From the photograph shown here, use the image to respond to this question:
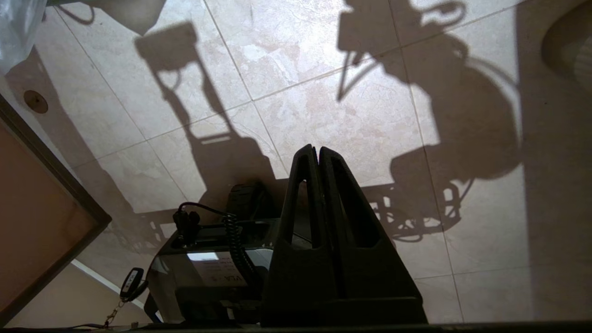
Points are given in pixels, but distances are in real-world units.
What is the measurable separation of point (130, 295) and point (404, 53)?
682mm

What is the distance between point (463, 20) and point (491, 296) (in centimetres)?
73.9

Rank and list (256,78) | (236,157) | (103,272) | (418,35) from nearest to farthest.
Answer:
(418,35) → (256,78) → (236,157) → (103,272)

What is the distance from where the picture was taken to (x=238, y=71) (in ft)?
1.981

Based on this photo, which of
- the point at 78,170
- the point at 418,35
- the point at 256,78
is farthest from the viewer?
the point at 78,170

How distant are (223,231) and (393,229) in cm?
42.9

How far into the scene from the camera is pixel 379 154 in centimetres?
64.8

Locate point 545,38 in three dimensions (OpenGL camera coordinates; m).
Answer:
(0.402, 0.210, -0.477)

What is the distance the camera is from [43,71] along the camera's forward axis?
68.4cm

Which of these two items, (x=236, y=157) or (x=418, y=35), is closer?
(x=418, y=35)

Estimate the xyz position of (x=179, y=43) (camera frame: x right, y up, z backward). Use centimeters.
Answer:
(-23.5, 24.9, -59.4)

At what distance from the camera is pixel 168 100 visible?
0.666m

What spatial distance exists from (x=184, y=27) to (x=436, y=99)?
0.503 meters

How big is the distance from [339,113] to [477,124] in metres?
0.266

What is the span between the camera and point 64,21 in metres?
0.613

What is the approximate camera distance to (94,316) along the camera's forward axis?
3.453 feet

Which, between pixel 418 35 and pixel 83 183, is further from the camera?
pixel 83 183

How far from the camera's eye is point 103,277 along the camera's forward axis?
3.626 ft

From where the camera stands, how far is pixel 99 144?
770mm

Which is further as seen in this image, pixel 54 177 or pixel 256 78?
pixel 54 177

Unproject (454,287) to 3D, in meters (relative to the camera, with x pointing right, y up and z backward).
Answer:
(0.439, -0.332, -0.826)

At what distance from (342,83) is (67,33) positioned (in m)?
0.584

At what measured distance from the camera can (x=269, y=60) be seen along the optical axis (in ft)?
1.909
